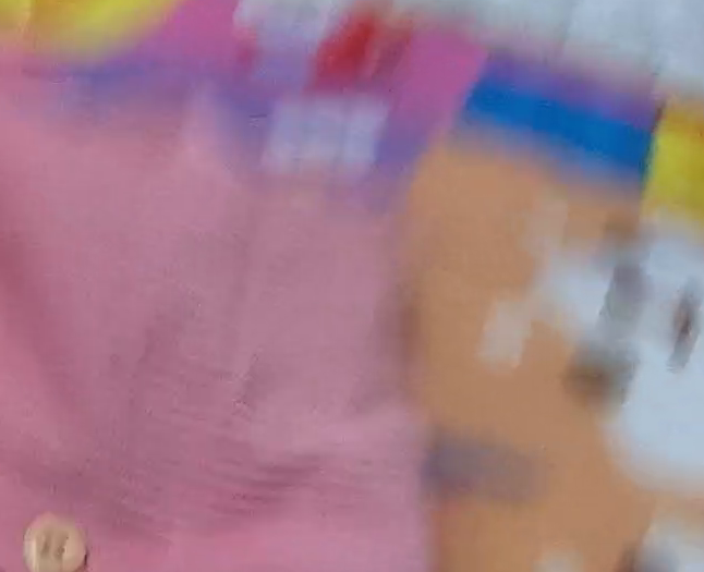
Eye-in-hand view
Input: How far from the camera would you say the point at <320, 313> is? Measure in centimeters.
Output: Approx. 15.9 centimeters.
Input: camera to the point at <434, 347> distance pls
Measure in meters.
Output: Approx. 0.255 meters.
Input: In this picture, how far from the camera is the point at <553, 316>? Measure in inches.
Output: Approx. 10.9 inches.
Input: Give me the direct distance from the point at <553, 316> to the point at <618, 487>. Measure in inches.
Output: Approx. 3.0 inches.
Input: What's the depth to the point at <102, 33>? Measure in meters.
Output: Approx. 0.448 meters.
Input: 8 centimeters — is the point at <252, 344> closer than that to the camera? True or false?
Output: False.
